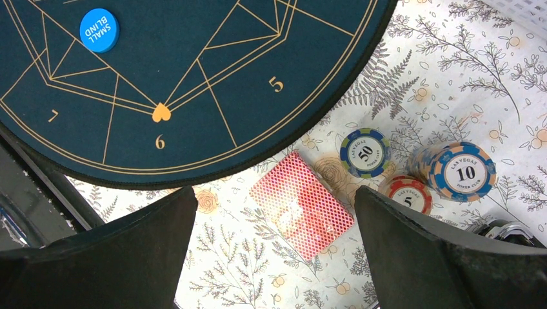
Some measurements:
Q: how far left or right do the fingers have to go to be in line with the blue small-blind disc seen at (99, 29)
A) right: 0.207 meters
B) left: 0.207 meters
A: B
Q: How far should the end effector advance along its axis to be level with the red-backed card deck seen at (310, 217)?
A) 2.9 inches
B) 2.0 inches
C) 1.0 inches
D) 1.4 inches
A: B
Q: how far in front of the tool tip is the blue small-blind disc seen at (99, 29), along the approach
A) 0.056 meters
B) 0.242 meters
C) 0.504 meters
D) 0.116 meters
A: B
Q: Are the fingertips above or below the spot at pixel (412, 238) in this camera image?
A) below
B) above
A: B
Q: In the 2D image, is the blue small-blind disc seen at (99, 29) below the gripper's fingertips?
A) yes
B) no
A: B
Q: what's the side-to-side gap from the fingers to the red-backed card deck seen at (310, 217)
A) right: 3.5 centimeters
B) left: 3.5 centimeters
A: A
